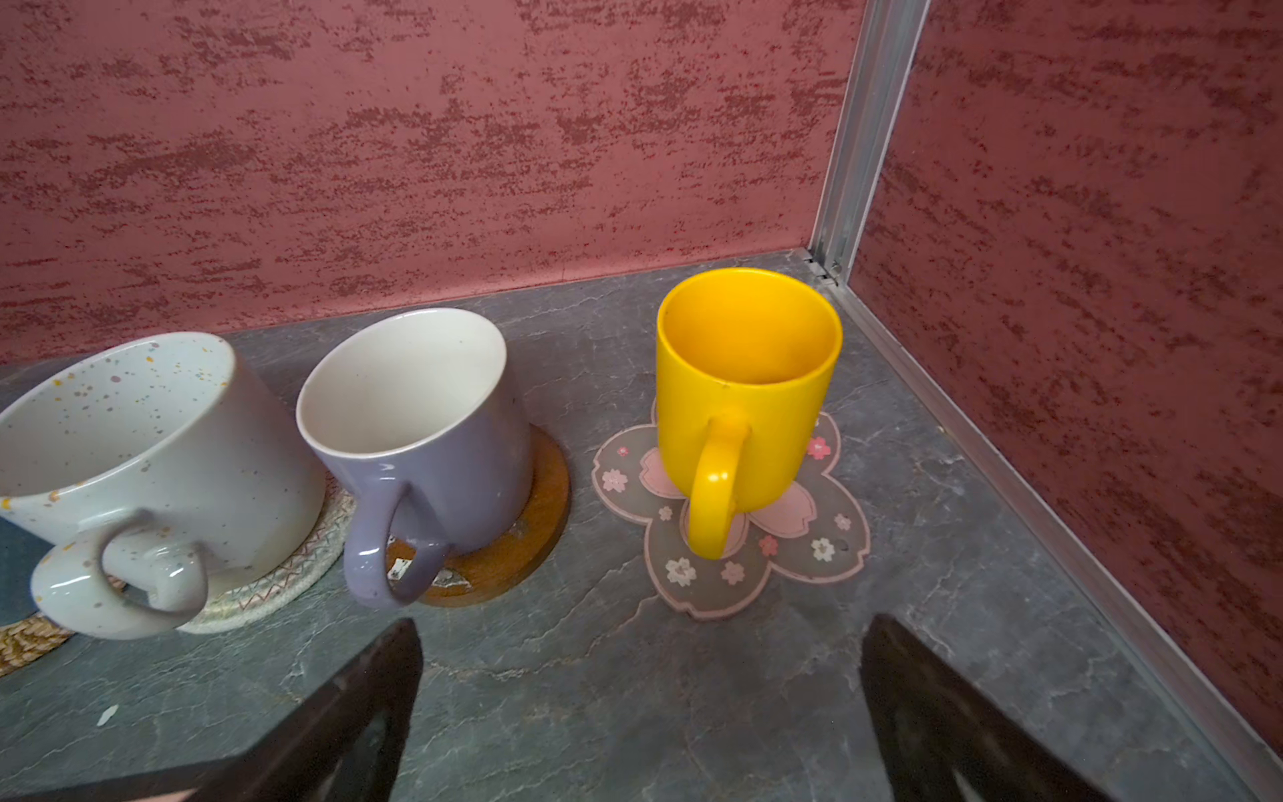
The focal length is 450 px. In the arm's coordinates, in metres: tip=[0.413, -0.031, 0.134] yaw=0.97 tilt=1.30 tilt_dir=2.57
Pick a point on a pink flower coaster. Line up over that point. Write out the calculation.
Pink flower coaster: pixel (736, 556)
Where the gripper would land: (650, 772)
Gap right in the image ~ 0.048 m
Gap up in the image ~ 0.081 m
Image right, in the arm's axes = (cos(yaw), sin(yaw)) = (cos(0.97), sin(0.97)) = (0.565, 0.825)
Image up, in the arm's axes = (-sin(yaw), cos(yaw)) = (-0.825, 0.565)
Move = gap right * image right + gap up * image up = 0.048 * (0.565, 0.825) + 0.081 * (-0.825, 0.565) = (-0.040, 0.085) m
Goal = tip + move = (0.413, -0.031) + (-0.040, 0.085) = (0.373, 0.054) m
Distance to move = sqrt((-0.040)**2 + 0.085**2) = 0.094 m
Lined up to begin with (within 0.02 m)? 0.094 >= 0.02, so no
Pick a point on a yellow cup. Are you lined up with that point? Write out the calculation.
Yellow cup: pixel (746, 389)
Where the gripper would land: (650, 772)
Gap right in the image ~ 0.045 m
Gap up in the image ~ 0.094 m
Image right, in the arm's axes = (cos(yaw), sin(yaw)) = (cos(0.97), sin(0.97)) = (0.565, 0.825)
Image up, in the arm's axes = (-sin(yaw), cos(yaw)) = (-0.825, 0.565)
Move = gap right * image right + gap up * image up = 0.045 * (0.565, 0.825) + 0.094 * (-0.825, 0.565) = (-0.052, 0.090) m
Goal = tip + move = (0.413, -0.031) + (-0.052, 0.090) = (0.361, 0.059) m
Distance to move = sqrt((-0.052)**2 + 0.090**2) = 0.104 m
Lined up (within 0.02 m)? 0.104 >= 0.02, so no
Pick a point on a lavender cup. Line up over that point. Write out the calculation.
Lavender cup: pixel (429, 446)
Where the gripper would land: (650, 772)
Gap right in the image ~ -0.076 m
Gap up in the image ~ 0.076 m
Image right, in the arm's axes = (cos(yaw), sin(yaw)) = (cos(0.97), sin(0.97)) = (0.565, 0.825)
Image up, in the arm's axes = (-sin(yaw), cos(yaw)) = (-0.825, 0.565)
Move = gap right * image right + gap up * image up = -0.076 * (0.565, 0.825) + 0.076 * (-0.825, 0.565) = (-0.106, -0.020) m
Goal = tip + move = (0.413, -0.031) + (-0.106, -0.020) = (0.307, -0.051) m
Distance to move = sqrt((-0.106)**2 + (-0.020)**2) = 0.108 m
Lined up to begin with (within 0.02 m)? 0.108 >= 0.02, so no
